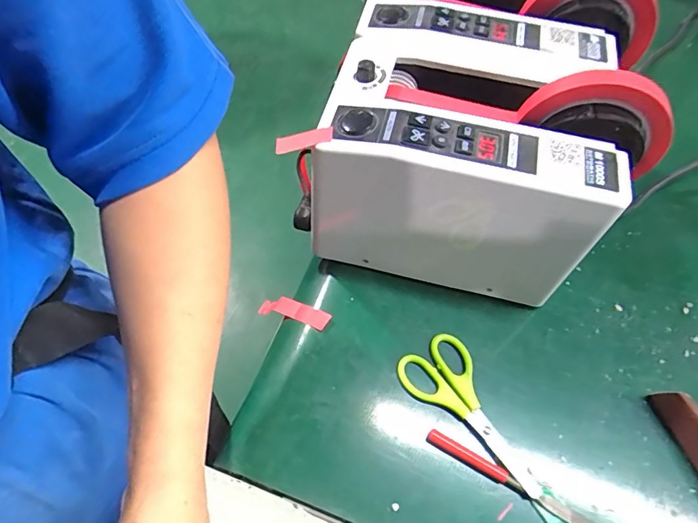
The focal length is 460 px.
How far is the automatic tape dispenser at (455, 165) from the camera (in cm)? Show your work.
Opposite edges: (277, 137), (576, 265)
True size ≈ 26.7 cm
Apparent size = √((576 - 277)² + (265 - 137)²) = 325 px
Depth = focal length · true size / apparent size = 460 · 26.7 / 325 = 37.8 cm
